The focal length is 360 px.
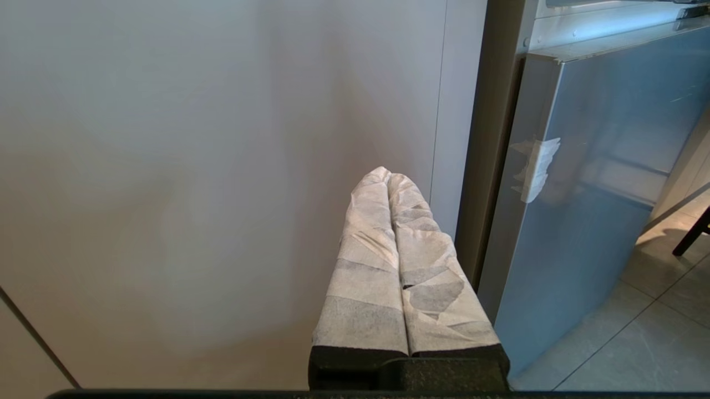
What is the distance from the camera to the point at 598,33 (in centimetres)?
53.9

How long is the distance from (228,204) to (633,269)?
138.4cm

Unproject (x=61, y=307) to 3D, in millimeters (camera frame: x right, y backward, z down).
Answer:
(-262, -318, 93)

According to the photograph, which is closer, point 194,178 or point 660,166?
point 194,178

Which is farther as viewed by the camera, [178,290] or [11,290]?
[178,290]

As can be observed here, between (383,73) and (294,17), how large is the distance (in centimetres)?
11.6

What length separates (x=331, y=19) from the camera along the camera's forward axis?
13.08 inches

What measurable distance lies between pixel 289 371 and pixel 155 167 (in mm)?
379

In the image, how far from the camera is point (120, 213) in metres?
0.309

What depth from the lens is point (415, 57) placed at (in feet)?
1.338

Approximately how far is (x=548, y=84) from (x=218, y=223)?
0.418m

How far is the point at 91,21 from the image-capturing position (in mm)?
243

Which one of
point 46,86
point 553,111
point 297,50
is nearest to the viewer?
point 46,86

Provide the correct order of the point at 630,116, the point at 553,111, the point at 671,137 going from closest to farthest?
the point at 553,111 < the point at 630,116 < the point at 671,137

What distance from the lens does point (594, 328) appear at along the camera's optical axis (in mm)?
1024

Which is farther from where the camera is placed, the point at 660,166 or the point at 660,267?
the point at 660,267

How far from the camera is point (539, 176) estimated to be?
0.503 metres

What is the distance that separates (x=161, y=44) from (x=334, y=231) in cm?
27.2

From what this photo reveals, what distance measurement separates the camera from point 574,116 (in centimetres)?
47.9

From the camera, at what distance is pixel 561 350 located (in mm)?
969

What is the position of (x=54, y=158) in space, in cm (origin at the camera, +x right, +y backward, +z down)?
(-22.5, -26.6, -3.3)

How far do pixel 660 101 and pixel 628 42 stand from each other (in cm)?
19.8

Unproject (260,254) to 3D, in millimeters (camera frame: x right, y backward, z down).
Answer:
(-109, -412, 58)
